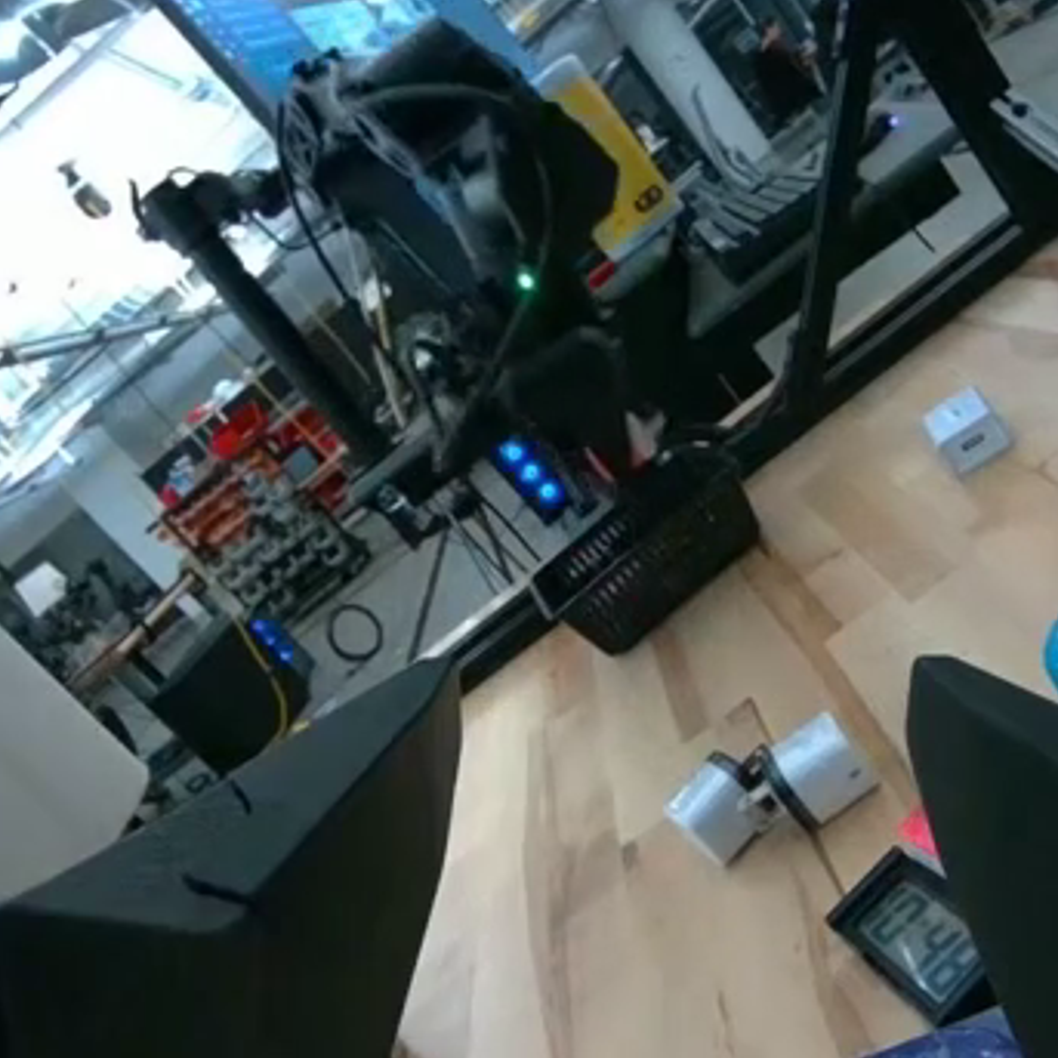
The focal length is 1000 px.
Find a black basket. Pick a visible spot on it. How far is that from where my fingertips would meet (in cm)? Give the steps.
Where the fingertips would meet: at (690, 693), depth ≈ 11.0 cm
Black basket: at (667, 538), depth ≈ 61.5 cm
Forward = object depth - fingertip depth = 61.5 - 11.0 = 50.5 cm
Right of the fingertips ≈ 3.3 cm
Down from the fingertips ≈ -0.7 cm
Straight-line distance = √(forward² + right² + down²) = √(50.5² + 3.3² + (-0.7)²) = 50.6 cm
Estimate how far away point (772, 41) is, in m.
4.093
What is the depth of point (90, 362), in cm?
388.3
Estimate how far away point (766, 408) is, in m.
0.753
